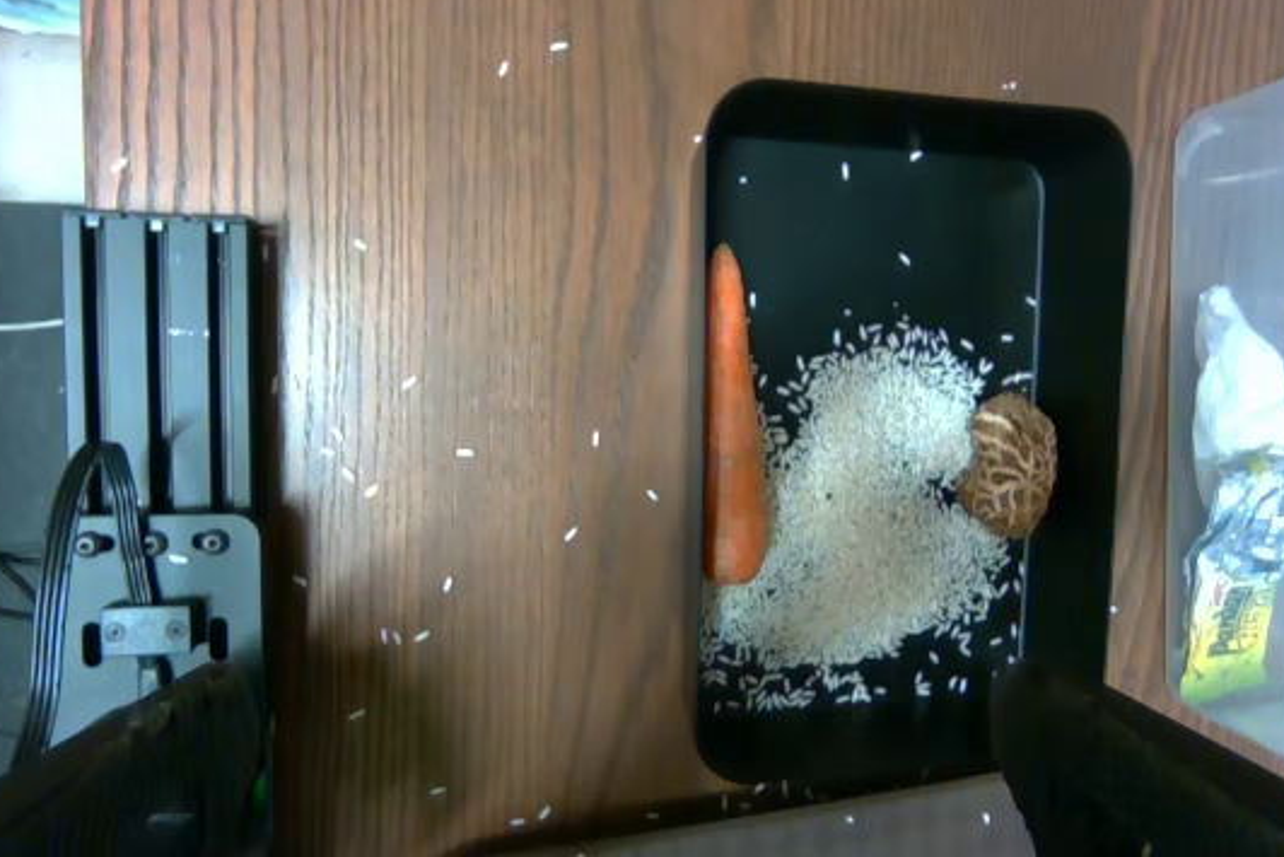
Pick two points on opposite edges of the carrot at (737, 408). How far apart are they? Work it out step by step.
True size ≈ 12.5 cm
Opposite edges: (735, 583), (739, 269)
Size in the image = √((739 - 735)² + (583 - 269)²) = 314 px
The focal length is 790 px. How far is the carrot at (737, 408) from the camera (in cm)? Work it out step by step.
Depth = focal length · true size / size in the image = 790 · 12.5 / 314 = 31.4 cm
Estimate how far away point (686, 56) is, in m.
0.318
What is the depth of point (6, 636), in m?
0.255
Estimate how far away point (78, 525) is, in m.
0.256
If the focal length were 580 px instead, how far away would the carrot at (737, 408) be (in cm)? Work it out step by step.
Depth = focal length · true size / size in the image = 580 · 12.5 / 314 = 23.1 cm
